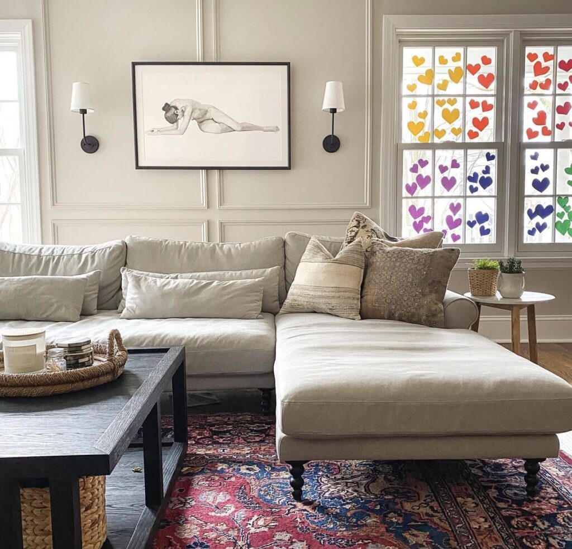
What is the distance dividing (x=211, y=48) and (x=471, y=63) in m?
1.85

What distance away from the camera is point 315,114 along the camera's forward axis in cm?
389

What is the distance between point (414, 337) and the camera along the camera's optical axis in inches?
91.4

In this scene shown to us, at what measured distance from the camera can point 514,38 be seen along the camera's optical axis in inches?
155

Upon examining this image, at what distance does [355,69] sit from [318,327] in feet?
7.10

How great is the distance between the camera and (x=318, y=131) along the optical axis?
3908 mm

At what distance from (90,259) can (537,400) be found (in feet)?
7.76

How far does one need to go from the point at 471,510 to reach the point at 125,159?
10.3 ft

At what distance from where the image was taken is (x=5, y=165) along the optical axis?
400 centimetres

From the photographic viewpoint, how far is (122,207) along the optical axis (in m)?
3.92

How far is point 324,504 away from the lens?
1.79 m

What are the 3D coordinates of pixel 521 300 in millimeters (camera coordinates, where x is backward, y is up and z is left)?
(-3098, -144, -1302)

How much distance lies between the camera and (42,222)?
12.9 ft

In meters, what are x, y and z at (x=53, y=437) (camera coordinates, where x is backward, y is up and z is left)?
(-1.26, -0.37, 0.52)

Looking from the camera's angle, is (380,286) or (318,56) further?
(318,56)

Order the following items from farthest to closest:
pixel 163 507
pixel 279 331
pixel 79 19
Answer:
pixel 79 19
pixel 279 331
pixel 163 507

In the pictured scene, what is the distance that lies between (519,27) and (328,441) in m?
3.46

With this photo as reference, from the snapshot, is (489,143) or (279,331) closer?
(279,331)

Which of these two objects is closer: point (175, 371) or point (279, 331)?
point (175, 371)

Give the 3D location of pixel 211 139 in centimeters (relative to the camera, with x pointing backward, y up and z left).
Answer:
(-388, 94, 52)

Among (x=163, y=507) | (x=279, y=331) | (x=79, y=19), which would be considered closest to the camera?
(x=163, y=507)

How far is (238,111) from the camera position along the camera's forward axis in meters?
3.88

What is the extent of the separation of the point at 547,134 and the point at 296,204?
6.29ft
